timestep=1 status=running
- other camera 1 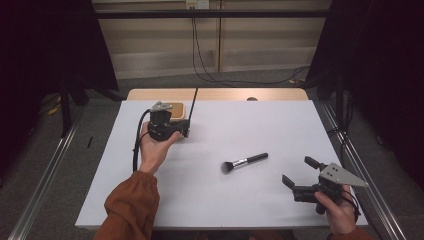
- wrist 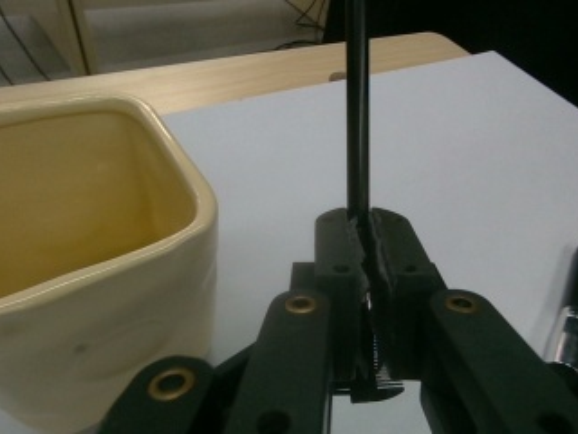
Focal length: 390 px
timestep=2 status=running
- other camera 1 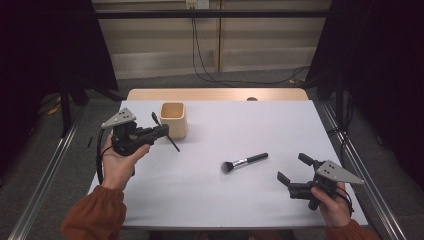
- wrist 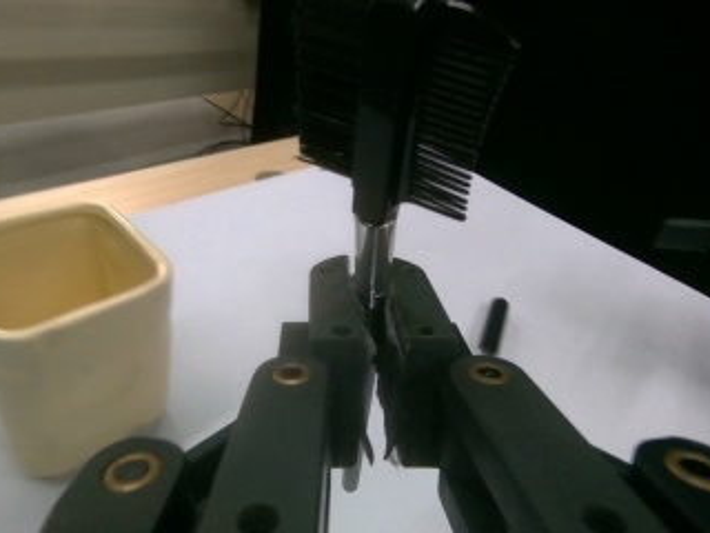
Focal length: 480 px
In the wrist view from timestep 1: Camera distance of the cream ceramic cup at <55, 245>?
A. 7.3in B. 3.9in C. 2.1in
A.

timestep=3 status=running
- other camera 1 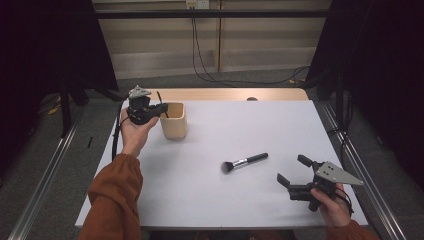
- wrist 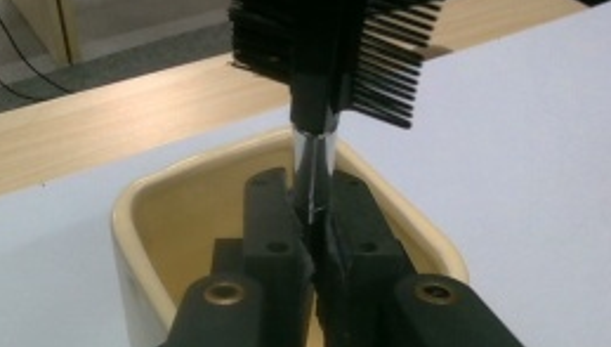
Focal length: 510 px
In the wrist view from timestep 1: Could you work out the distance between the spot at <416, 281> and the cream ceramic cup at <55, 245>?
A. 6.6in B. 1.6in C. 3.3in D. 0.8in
A.

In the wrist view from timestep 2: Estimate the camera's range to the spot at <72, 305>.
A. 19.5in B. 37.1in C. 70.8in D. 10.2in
D.

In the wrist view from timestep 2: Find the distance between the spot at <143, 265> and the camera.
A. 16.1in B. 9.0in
B.

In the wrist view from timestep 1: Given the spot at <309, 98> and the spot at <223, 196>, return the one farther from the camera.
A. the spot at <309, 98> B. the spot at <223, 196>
A.

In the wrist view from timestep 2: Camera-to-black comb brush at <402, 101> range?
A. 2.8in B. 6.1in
A.

